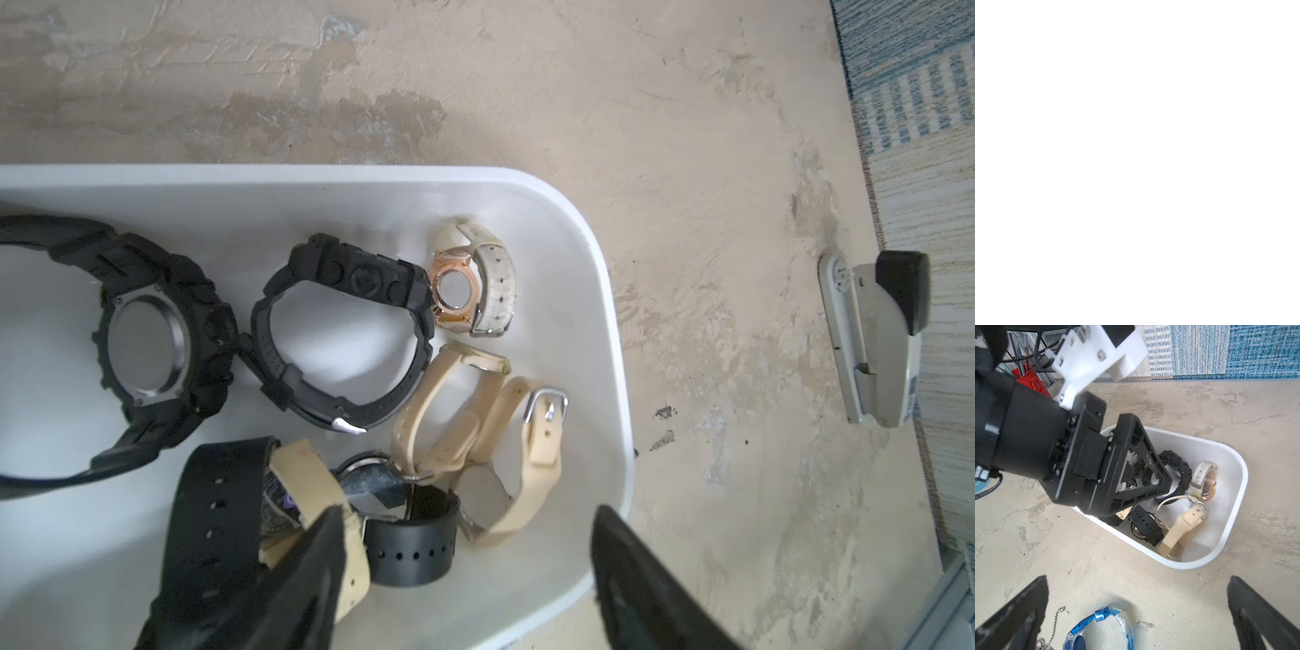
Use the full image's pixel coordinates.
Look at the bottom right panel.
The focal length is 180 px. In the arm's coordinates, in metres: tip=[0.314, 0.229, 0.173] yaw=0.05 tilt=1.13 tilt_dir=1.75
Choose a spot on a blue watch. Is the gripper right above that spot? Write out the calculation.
Blue watch: pixel (1101, 631)
Going straight down, the gripper lands at: (1174, 615)
Gap right in the image ≈ -0.094 m
Gap up in the image ≈ -0.014 m
Image right, in the arm's axes = (cos(yaw), sin(yaw)) = (cos(0.05), sin(0.05)) = (0.999, 0.050)
Image up, in the arm's axes = (-sin(yaw), cos(yaw)) = (-0.050, 0.999)
Move = gap right · image right + gap up · image up = -0.094 · (0.999, 0.050) + (-0.014) · (-0.050, 0.999) = (-0.093, -0.019) m
Goal = tip + move = (0.314, 0.229) + (-0.093, -0.019) = (0.221, 0.210) m
Distance to move = √((-0.093)² + (-0.019)²) = 0.095 m
Lined up (within 0.02 m)? 0.095 ≥ 0.02, so no
